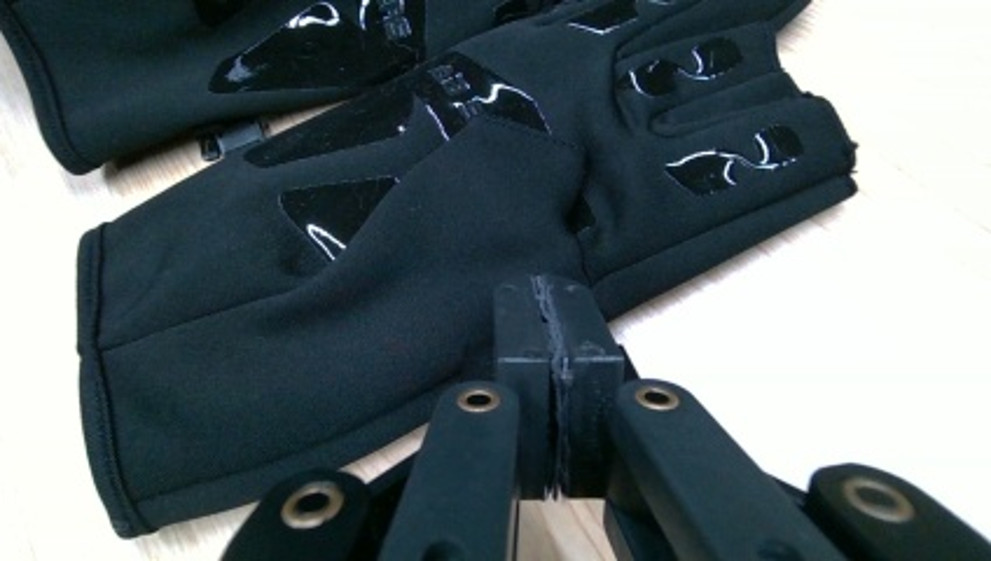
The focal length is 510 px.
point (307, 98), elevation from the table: 0.0 cm
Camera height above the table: 11.4 cm
